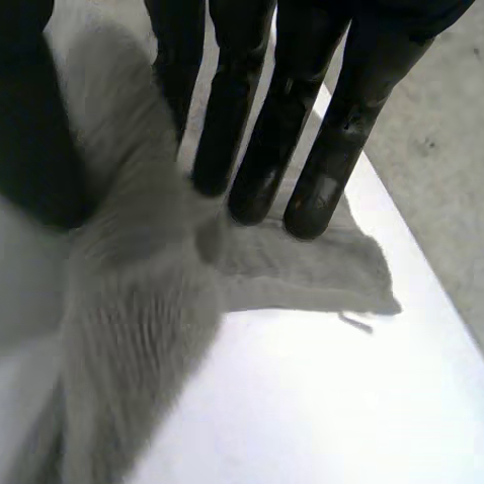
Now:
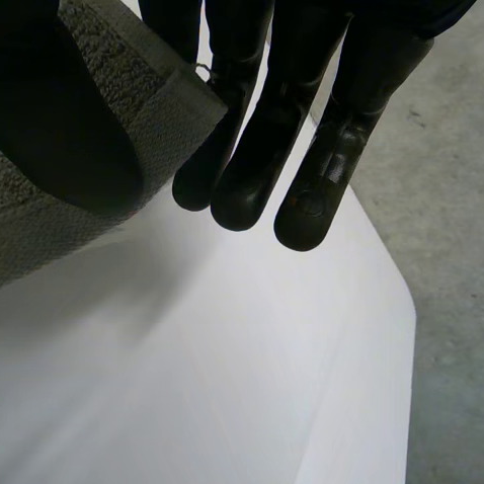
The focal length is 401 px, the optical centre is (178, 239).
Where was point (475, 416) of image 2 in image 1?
out of view
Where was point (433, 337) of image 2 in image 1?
out of view
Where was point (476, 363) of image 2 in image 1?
out of view
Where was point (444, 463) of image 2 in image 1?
out of view
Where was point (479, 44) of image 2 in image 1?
out of view
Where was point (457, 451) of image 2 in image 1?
out of view
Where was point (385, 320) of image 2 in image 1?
out of view
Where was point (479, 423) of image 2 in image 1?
out of view
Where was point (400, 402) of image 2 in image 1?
out of view
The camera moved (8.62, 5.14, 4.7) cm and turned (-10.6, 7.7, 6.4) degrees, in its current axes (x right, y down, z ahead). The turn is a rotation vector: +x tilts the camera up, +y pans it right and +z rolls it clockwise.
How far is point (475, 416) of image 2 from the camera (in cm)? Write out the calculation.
In image 1: out of view, so can't triangulate
Estimated depth ≈ 60.0 cm
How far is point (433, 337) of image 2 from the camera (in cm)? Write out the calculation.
In image 1: out of view, so can't triangulate
Estimated depth ≈ 58.6 cm
